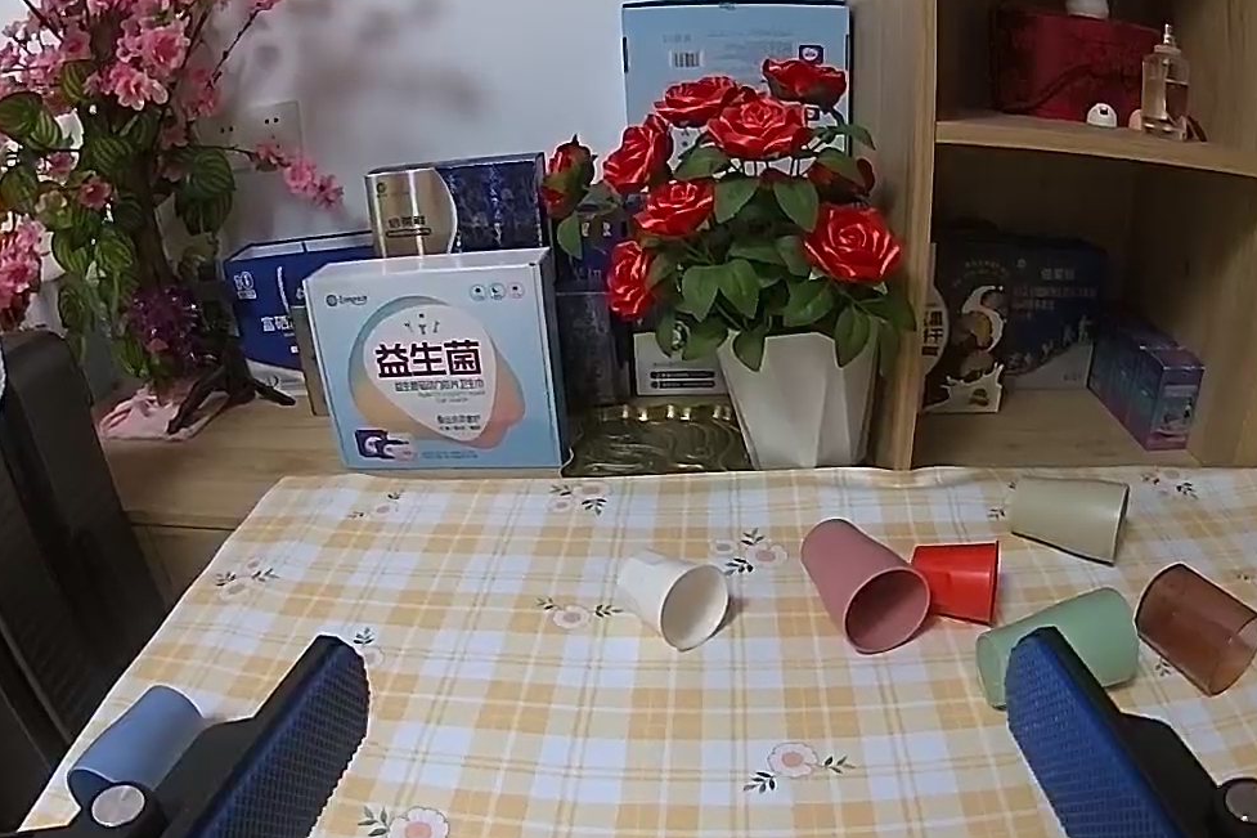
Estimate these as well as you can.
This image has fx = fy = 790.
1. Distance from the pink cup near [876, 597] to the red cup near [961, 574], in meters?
0.069 m
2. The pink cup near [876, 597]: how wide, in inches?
2.5 in
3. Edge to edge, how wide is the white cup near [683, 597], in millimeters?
59 mm
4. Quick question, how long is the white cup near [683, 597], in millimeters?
84 mm
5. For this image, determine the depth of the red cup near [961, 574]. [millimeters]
556 mm
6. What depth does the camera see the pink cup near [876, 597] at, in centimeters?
58.4 cm
